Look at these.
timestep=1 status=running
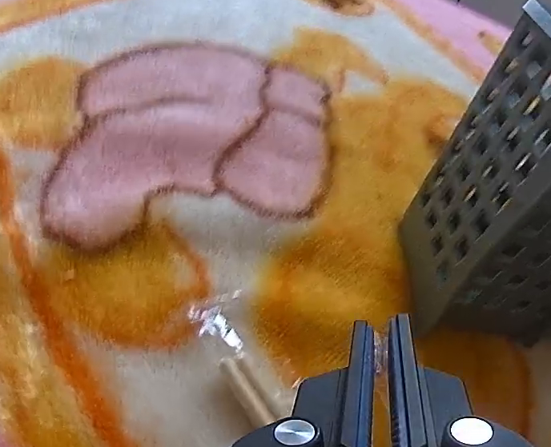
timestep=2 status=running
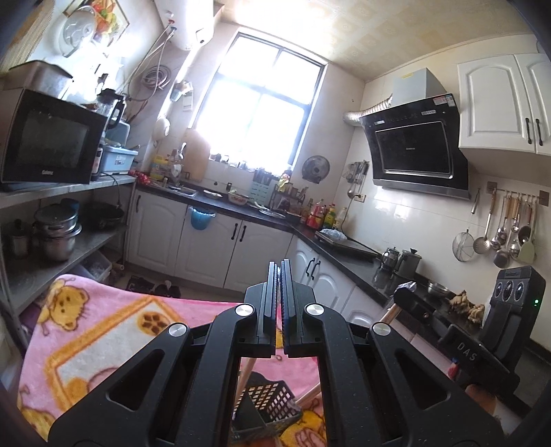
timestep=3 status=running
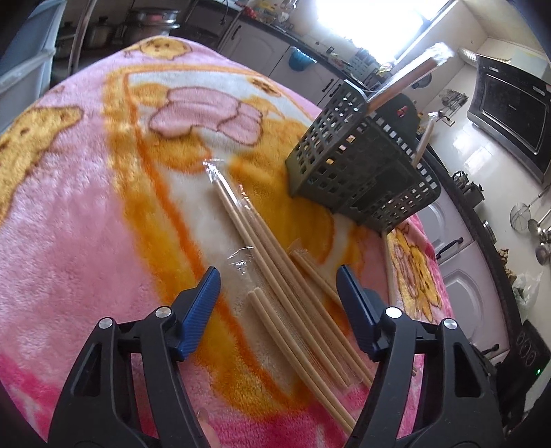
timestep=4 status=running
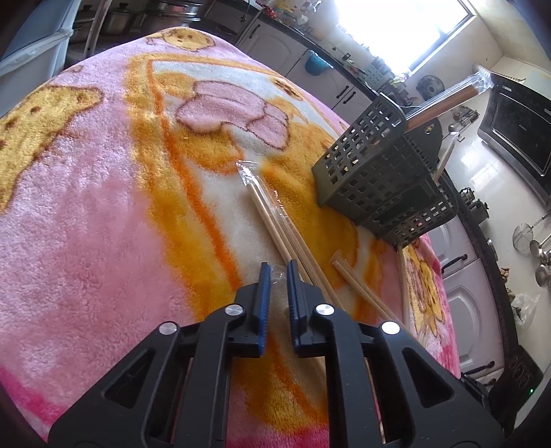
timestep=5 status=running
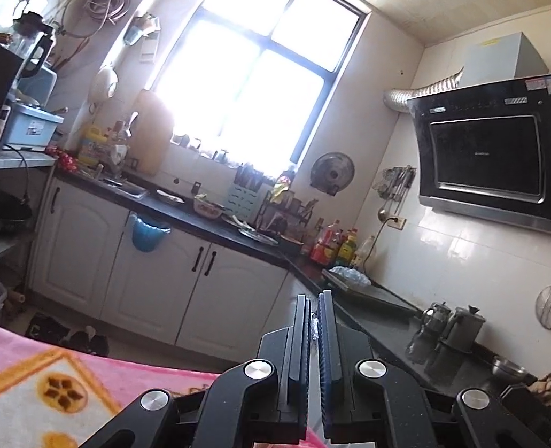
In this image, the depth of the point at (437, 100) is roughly 132.9 centimetres.
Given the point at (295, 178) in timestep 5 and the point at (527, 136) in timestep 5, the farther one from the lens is the point at (295, 178) in timestep 5.
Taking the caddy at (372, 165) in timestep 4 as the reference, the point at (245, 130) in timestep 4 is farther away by 3.0 centimetres.
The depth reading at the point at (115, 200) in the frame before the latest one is 9.2 centimetres.
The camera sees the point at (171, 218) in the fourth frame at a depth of 11.0 centimetres.
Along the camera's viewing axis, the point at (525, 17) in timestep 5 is 127.3 centimetres out.
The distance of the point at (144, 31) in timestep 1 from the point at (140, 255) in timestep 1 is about 16.6 centimetres.
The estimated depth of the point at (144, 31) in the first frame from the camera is 28.2 centimetres.
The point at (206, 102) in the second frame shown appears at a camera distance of 186.7 centimetres.
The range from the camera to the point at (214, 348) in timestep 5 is 161.4 centimetres.
